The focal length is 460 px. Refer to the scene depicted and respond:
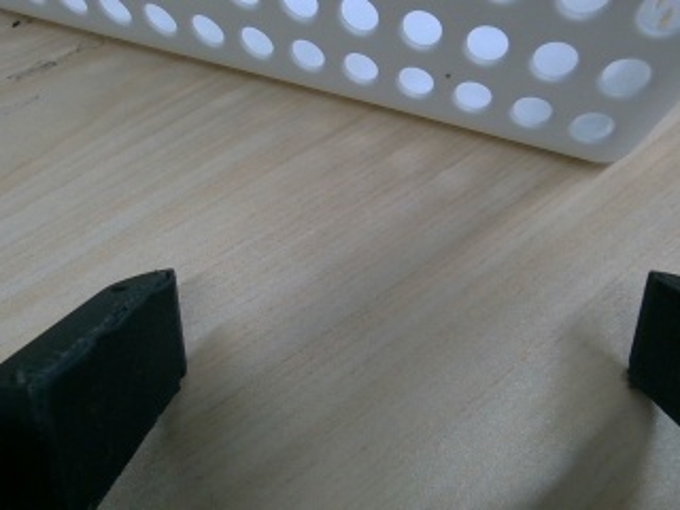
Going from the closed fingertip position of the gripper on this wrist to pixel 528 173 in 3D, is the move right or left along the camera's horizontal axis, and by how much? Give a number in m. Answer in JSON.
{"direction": "right", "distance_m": 0.034}

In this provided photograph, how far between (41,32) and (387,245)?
13.3 cm

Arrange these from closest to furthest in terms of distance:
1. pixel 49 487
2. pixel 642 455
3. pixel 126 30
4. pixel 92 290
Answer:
pixel 49 487
pixel 642 455
pixel 92 290
pixel 126 30

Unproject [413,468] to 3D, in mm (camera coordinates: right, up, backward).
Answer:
(15, -43, -92)

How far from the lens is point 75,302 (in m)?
0.109

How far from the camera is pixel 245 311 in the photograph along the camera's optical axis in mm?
108

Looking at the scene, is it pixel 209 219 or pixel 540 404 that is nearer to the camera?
pixel 540 404

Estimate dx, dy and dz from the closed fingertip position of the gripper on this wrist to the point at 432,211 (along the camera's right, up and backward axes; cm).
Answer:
(0.8, 1.9, -0.4)

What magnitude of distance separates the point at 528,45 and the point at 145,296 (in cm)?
8.9

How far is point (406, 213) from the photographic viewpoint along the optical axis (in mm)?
117

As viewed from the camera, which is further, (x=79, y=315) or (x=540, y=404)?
(x=540, y=404)

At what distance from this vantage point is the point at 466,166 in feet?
0.402

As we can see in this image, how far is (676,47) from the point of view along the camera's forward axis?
83 millimetres

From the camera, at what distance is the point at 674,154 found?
0.399 feet

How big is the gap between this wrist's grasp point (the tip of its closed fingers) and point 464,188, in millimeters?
31

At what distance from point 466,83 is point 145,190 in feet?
0.282

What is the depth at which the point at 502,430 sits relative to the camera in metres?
0.094

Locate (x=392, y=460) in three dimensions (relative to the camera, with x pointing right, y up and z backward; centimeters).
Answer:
(1.1, -4.2, -9.3)

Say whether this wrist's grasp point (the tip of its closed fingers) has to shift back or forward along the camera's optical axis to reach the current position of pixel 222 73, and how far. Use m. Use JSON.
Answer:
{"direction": "forward", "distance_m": 0.028}

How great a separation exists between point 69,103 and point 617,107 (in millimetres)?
146

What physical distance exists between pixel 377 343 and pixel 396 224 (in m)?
0.031

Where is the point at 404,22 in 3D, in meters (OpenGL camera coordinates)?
(0.015, 0.052, -0.102)

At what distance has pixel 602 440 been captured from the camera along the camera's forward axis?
0.092 meters

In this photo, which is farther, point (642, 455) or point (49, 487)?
point (642, 455)

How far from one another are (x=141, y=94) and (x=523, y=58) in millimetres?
106

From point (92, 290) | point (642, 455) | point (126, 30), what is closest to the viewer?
point (642, 455)

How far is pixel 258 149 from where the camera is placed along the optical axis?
128 millimetres
